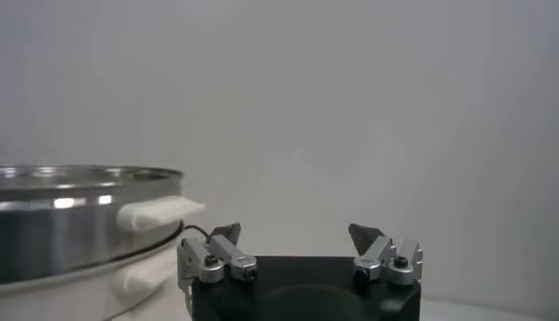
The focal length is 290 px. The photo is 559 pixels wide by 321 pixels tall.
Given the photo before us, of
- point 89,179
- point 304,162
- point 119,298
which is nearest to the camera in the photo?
point 119,298

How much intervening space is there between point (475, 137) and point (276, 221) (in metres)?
0.394

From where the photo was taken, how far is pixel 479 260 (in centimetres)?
48.5

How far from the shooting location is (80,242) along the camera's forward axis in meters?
0.235

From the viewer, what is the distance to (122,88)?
0.705m

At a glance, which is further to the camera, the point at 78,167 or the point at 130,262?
the point at 78,167

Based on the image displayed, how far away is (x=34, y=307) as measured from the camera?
222 mm

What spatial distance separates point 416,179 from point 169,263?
42.4 centimetres

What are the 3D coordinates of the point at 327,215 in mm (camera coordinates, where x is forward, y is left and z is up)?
(561, -89, -105)

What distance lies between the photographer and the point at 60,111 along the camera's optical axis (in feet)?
2.528

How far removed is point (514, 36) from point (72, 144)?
99.7 centimetres

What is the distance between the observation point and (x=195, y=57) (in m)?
0.642

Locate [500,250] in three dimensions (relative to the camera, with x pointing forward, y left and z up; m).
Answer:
(0.475, -0.365, -0.149)

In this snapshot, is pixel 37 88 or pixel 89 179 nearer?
pixel 89 179

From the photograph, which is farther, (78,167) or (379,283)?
(78,167)

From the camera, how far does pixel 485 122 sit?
18.69 inches

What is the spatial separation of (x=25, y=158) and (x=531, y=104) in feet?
3.938

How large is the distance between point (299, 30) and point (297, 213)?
1.206ft

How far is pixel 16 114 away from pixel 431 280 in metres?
1.142

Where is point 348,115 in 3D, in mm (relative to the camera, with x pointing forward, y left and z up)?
(544, -124, 88)

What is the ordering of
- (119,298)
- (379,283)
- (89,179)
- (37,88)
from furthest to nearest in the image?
(37,88), (89,179), (119,298), (379,283)

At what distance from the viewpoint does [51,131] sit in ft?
2.567

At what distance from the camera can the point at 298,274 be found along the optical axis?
0.149m
